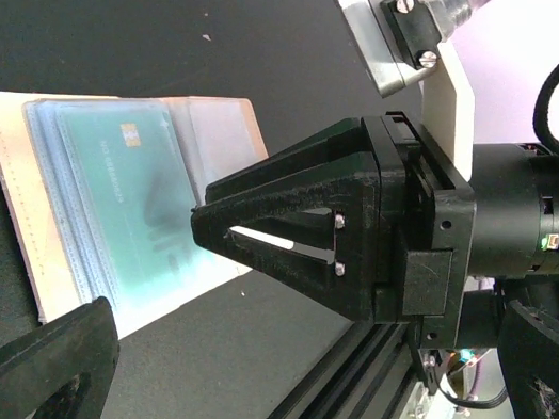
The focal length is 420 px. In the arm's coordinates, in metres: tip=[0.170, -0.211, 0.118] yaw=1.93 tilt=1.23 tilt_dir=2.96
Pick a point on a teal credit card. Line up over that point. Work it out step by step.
Teal credit card: at (121, 142)
Going straight down, the gripper lands at: (59, 353)
Offset right in the image ≈ -0.004 m
Offset up in the image ≈ 0.087 m
Image right, in the arm's axes = (cos(yaw), sin(yaw)) = (cos(1.93), sin(1.93)) = (-0.352, 0.936)
Image up, in the arm's axes = (-sin(yaw), cos(yaw)) = (-0.936, -0.352)
Move = offset right × image right + offset up × image up = -0.004 × (-0.352, 0.936) + 0.087 × (-0.936, -0.352) = (-0.080, -0.034) m
Goal = tip + move = (0.170, -0.211) + (-0.080, -0.034) = (0.090, -0.245) m
Distance to move = √((-0.080)² + (-0.034)²) = 0.087 m
Lined up to begin with (within 0.02 m)? 0.087 ≥ 0.02, so no
